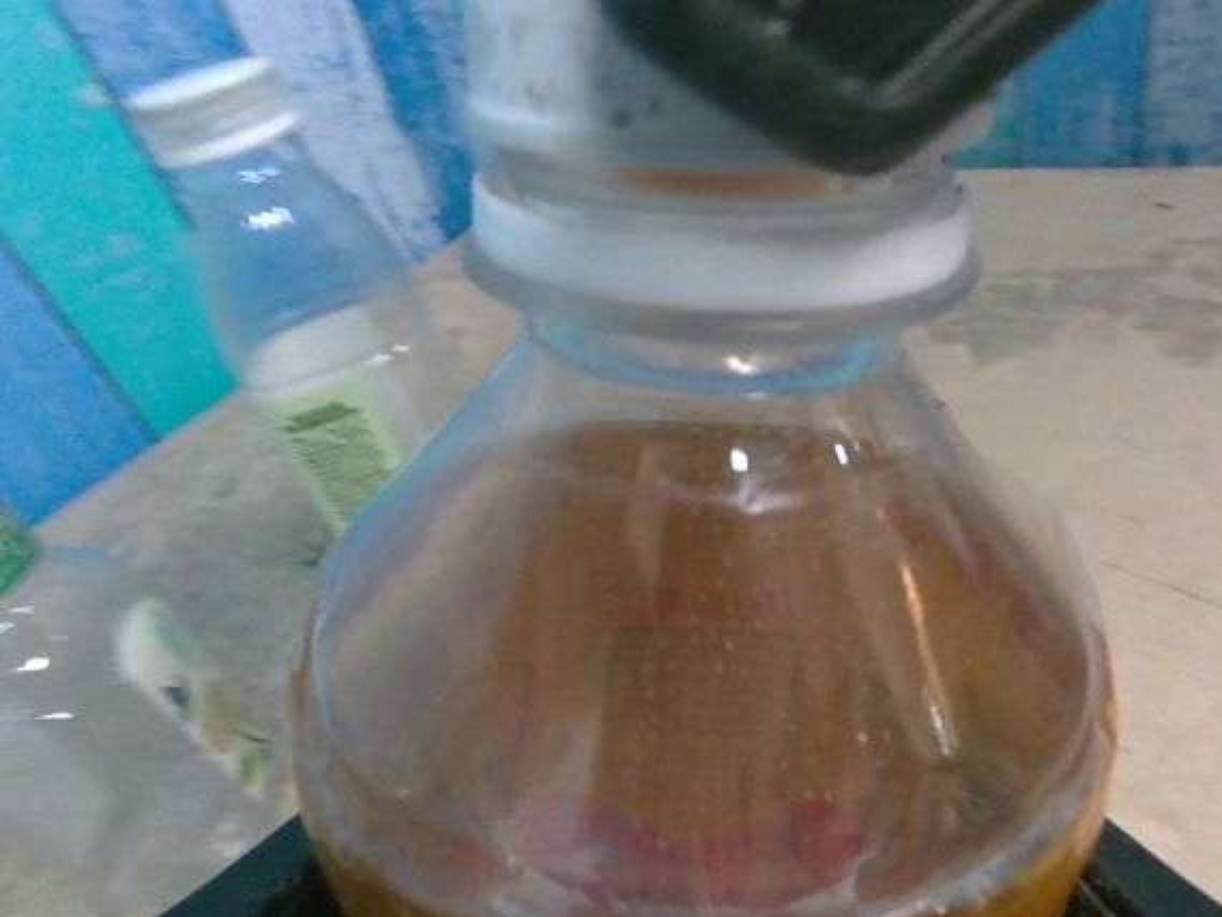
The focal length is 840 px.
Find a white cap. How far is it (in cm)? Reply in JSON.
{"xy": [222, 110], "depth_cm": 21.5}
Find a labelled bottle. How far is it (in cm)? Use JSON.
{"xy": [323, 329], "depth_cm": 24.5}
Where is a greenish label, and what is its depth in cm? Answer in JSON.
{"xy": [346, 454], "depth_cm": 26.5}
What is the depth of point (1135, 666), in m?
0.254
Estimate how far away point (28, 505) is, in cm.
47.7
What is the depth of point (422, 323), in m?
0.274
